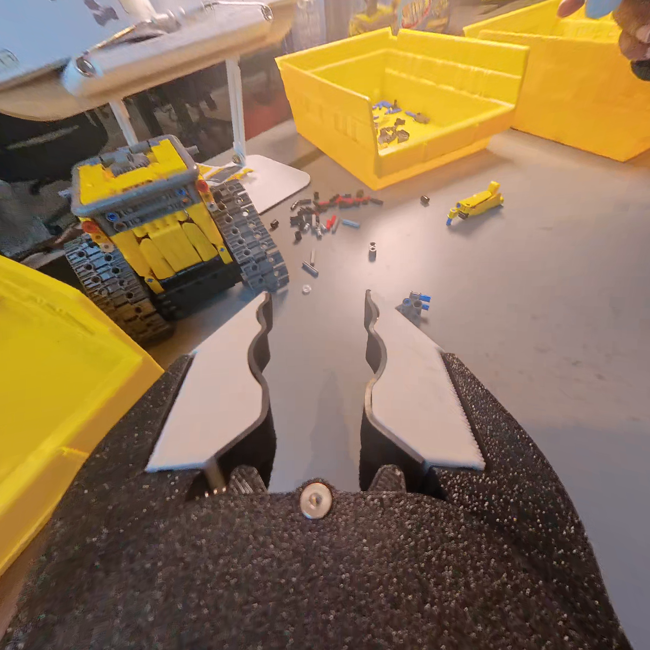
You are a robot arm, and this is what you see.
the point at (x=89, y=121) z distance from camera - 152.8 cm.
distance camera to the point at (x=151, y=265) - 22.7 cm.
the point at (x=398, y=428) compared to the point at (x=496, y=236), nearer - The point at (x=398, y=428).
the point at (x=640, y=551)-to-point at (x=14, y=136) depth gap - 133.6 cm.
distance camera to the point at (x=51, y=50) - 19.7 cm.
